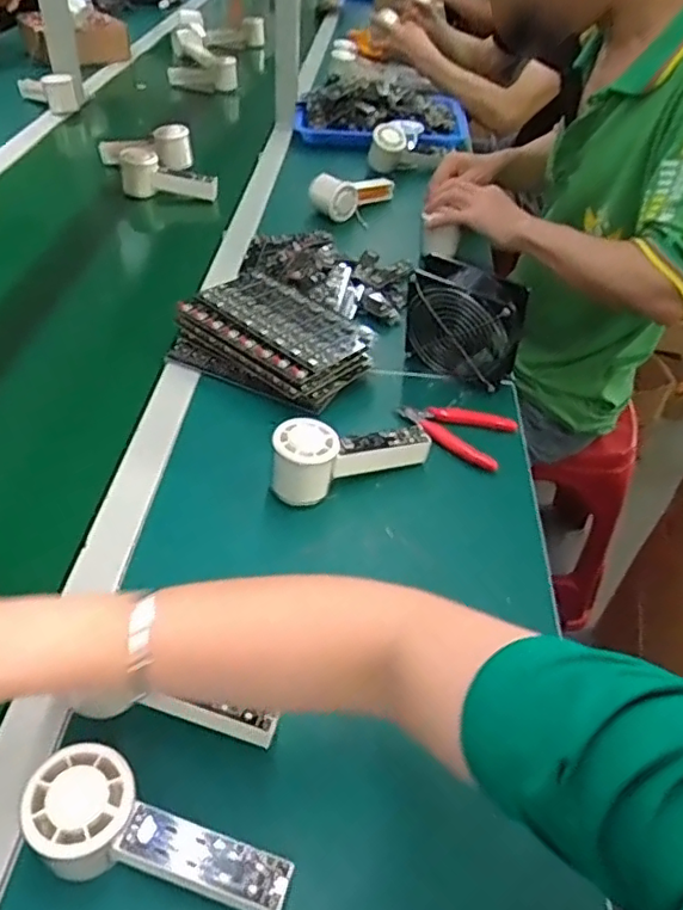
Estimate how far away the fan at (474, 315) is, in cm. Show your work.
Edges: (406, 302), (519, 342)
Physical size across the view ≈ 12.8 cm
Size in the image = √((519 - 406)² + (342 - 302)²) = 120 px
Focal length ≈ 670 px
Distance = focal length · physical size / size in the image = 670 · 12.8 / 120 = 71.5 cm
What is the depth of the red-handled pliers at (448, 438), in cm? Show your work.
Edges: (398, 410), (517, 430)
Physical size across the view ≈ 12.2 cm
Size in the image = √((517 - 398)² + (430 - 410)²) = 121 px
Distance = focal length · physical size / size in the image = 670 · 12.2 / 121 = 67.6 cm
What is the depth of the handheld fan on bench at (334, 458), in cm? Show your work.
Edges: (271, 446), (430, 450)
Physical size across the view ≈ 14.7 cm
Size in the image = √((430 - 271)² + (450 - 446)²) = 159 px
Distance = focal length · physical size / size in the image = 670 · 14.7 / 159 = 61.9 cm
